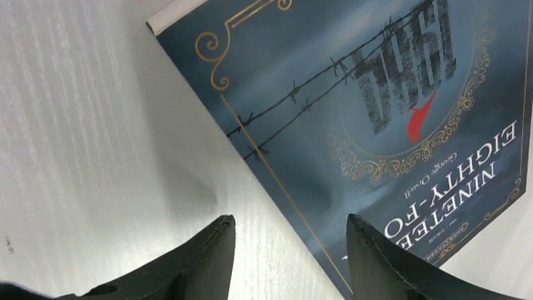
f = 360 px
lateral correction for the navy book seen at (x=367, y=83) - right
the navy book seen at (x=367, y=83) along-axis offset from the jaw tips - 1 in
